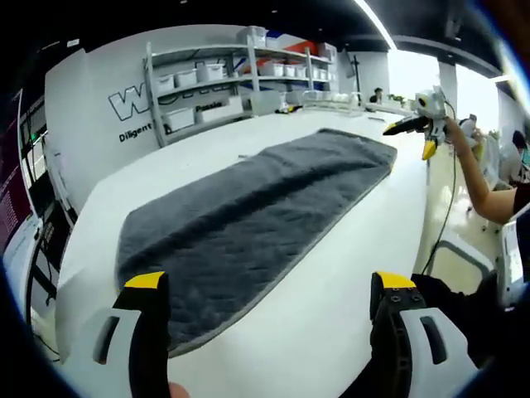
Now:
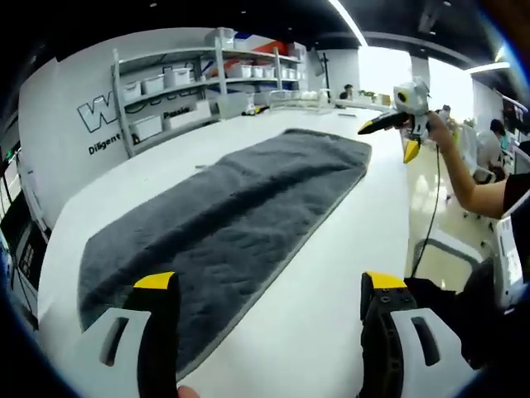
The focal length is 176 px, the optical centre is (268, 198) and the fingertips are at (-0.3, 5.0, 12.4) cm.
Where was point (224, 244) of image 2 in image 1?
[272, 218]
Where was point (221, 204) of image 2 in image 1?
[270, 186]
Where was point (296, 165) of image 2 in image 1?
[332, 160]
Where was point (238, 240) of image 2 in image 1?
[284, 215]
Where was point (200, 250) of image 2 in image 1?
[249, 223]
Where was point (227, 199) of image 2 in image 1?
[274, 183]
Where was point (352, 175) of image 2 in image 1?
[378, 172]
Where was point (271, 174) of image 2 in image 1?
[311, 166]
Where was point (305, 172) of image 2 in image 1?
[339, 167]
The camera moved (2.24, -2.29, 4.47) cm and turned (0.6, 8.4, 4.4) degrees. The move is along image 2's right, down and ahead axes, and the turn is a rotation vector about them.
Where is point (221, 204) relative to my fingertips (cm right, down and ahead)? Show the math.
Same point in image 1: (270, 186)
Lens distortion: small
Without the rotation = (270, 186) rotated by (-0.6, -8.4, -4.4) degrees = (243, 189)
Parallax in x = 243 - 221 = 22 px
Pixels from centre = 243 - 268 = -25 px
Depth = (focal length × move right - pixels from centre × move ahead) / parallax = (176 × 2.24 - (-25) × 4.47) / 22 = (394.24 - (-111.75)) / 22 = 505.99 / 22 = 23.0 cm
Right of the camera ≈ -6.4 cm
Down from the camera ≈ 0.8 cm
Offset = (right, down, depth) - fingertips = (-6.4, 0.8, 23.0) - (-0.3, 5.0, 12.4) = (-6.1, -4.2, 10.6) cm
Between the fingers? no
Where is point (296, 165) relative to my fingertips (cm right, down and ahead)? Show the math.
Same point in image 1: (332, 160)
Lens distortion: small
Without the rotation = (332, 160) rotated by (-0.6, -8.4, -4.4) degrees = (301, 160)
Parallax in x = 301 - 296 = 5 px, too small to triangulate
Depth by eye ≈ 32.1 cm
Right of the camera = (x - centre x) × depth / focal length = (296 - 268) × 32.1 / 176 = 5.1 cm
Down from the camera = (y - centre y) × depth / focal length = (165 - 198) × 32.1 / 176 = -6.0 cm
Offset = (right, down, depth) - fingertips = (5.1, -6.0, 32.1) - (-0.3, 5.0, 12.4) = (5.4, -11.0, 19.7) cm
Between the fingers? no
